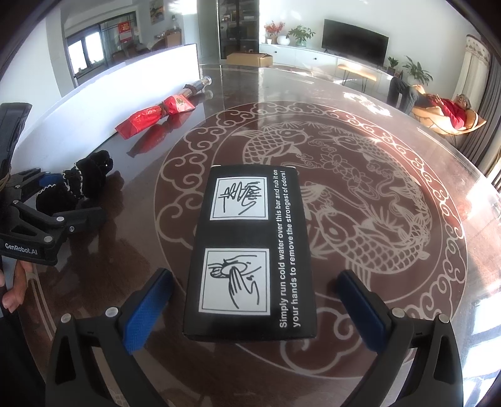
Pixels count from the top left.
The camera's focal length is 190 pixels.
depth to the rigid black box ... 0.086m
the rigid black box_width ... 0.055m
